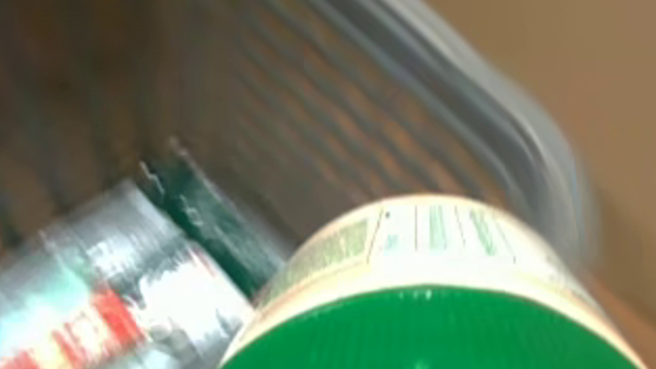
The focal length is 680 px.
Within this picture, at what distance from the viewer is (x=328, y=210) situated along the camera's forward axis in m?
0.475

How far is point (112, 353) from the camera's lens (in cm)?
45.1

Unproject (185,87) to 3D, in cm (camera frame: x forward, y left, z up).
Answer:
(48.9, 9.4, 6.5)

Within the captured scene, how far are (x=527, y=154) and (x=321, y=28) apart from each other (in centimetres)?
13.7

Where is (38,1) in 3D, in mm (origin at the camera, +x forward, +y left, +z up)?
(368, 140, 89)

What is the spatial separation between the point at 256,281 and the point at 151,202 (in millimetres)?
96

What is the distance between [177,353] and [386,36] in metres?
0.255

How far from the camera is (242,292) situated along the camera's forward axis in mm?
503

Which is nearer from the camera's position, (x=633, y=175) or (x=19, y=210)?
(x=19, y=210)

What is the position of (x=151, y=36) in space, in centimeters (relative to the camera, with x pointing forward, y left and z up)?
(44.5, 10.5, 8.9)

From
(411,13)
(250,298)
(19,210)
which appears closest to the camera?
(411,13)

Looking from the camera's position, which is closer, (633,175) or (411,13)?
(411,13)

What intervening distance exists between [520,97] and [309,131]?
6.11 inches

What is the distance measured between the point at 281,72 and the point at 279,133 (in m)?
0.050

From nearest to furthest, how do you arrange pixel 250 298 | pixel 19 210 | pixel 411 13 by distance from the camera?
pixel 411 13 → pixel 19 210 → pixel 250 298

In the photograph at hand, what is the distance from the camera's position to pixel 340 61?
38.9 cm

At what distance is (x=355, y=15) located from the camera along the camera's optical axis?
1.193 ft

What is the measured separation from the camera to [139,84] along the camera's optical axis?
0.467 metres

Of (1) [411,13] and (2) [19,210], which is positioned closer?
(1) [411,13]

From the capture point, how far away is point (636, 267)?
23.30 inches

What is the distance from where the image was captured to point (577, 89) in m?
0.526

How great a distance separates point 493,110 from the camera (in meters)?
0.329

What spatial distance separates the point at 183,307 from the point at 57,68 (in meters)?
0.176
